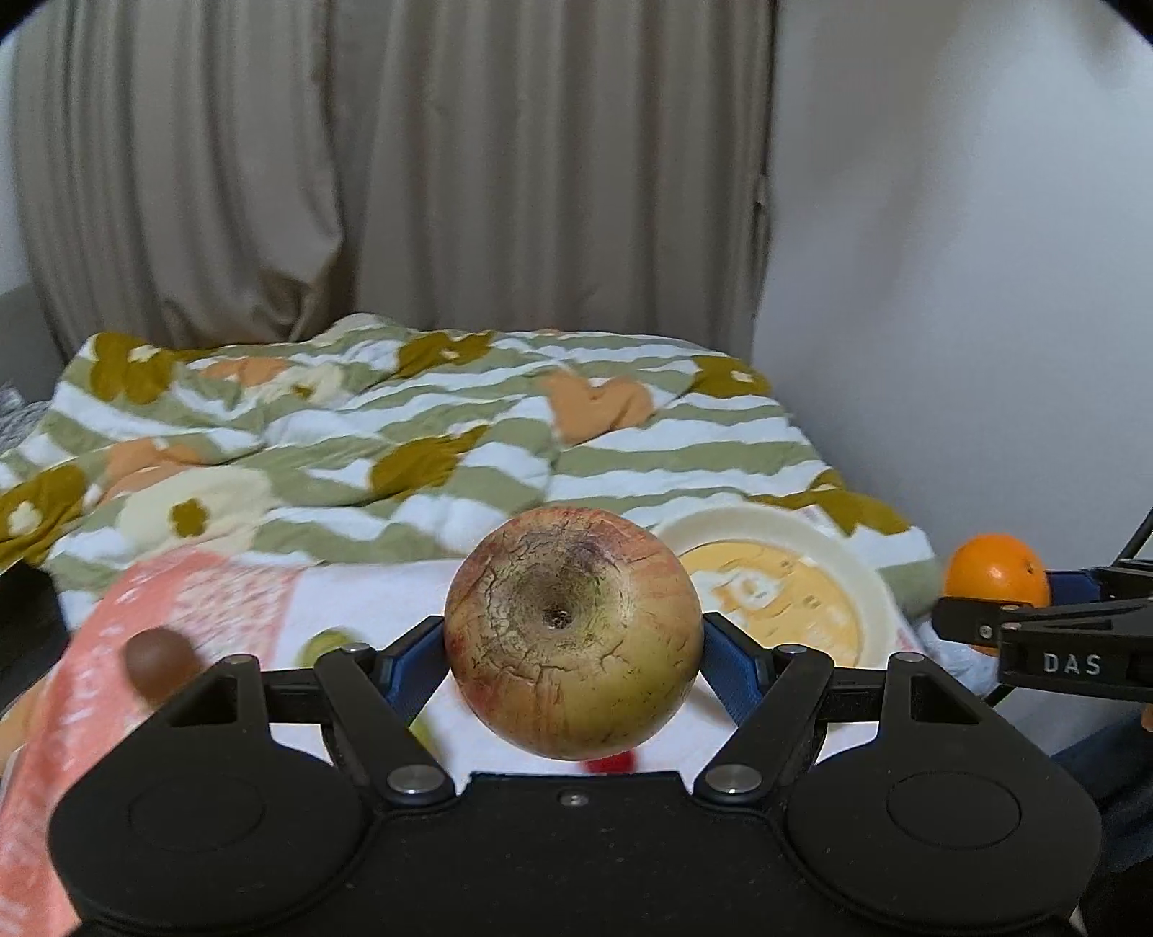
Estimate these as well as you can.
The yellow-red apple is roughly 2.5 in across.
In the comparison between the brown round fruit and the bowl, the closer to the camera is the brown round fruit.
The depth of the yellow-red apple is 4.7 in.
